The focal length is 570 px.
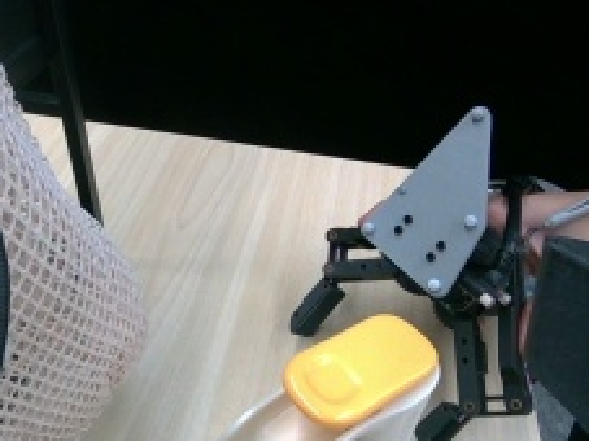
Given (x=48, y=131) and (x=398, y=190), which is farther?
(x=48, y=131)

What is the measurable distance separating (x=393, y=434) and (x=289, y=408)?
37mm

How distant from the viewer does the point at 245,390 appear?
13.94 inches

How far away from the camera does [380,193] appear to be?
510mm

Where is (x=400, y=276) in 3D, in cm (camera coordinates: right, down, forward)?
(6.2, 3.3, 34.8)

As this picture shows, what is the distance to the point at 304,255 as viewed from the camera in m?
0.444

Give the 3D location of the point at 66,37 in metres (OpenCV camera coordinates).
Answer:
(-0.129, -0.104, 0.303)

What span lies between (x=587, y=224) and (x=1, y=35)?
1.079 ft

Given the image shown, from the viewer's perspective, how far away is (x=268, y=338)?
1.261ft

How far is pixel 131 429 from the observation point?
325 mm

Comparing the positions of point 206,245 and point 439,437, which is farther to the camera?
point 206,245

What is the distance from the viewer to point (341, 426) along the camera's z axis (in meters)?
0.161

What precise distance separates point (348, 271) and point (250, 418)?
0.200 m

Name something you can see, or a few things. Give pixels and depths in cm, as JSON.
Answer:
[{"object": "flat orange lid", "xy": [361, 369], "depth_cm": 17.4}]

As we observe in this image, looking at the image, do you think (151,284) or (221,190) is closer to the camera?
(151,284)

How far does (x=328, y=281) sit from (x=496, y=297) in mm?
114

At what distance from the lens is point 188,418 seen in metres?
0.334

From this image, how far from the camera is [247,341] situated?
381 millimetres
